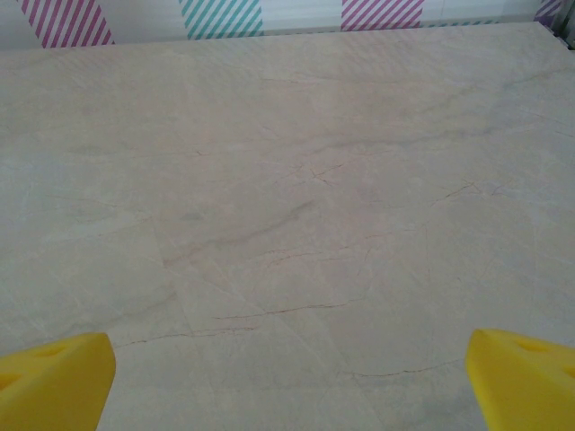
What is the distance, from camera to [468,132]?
0.25m

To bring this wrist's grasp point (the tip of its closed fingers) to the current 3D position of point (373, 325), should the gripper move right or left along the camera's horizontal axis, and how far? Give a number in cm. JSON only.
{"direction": "right", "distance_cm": 4.1}

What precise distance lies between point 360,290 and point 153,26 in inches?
15.00

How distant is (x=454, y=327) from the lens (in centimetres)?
16.3

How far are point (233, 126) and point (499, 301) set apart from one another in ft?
0.69

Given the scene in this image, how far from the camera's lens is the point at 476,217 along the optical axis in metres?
0.20

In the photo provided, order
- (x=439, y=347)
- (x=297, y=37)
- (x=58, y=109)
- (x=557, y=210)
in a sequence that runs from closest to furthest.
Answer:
(x=439, y=347), (x=557, y=210), (x=58, y=109), (x=297, y=37)

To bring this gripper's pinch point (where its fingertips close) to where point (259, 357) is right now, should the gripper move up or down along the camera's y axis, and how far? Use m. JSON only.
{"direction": "down", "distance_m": 0.029}

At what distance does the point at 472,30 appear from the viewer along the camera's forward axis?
14.13 inches

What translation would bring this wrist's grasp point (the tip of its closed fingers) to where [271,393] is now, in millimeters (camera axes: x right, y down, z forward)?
(-6, 40, 57)

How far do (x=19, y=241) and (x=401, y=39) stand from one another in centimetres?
36.9

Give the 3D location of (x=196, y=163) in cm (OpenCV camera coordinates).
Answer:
(-6.2, -3.7, 25.0)

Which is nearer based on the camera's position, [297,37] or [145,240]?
[145,240]

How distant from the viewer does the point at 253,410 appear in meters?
0.15

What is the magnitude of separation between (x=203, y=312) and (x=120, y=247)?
0.228 ft

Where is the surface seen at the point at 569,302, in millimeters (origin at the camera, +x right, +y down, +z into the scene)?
(137, 41, 168)

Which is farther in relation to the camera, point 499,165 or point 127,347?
point 499,165

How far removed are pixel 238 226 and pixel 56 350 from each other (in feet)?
0.44

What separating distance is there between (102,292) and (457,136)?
9.86 inches

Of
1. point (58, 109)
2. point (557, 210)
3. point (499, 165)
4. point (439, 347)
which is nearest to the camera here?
point (439, 347)

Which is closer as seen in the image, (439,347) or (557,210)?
(439,347)

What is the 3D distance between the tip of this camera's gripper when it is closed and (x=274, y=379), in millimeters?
71

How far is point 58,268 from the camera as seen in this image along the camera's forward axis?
0.650 feet

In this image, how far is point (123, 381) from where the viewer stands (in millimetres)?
157

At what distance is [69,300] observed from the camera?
0.606ft

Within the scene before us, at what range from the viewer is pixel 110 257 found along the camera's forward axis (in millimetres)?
202

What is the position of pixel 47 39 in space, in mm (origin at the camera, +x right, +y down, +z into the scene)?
(-275, -206, 407)
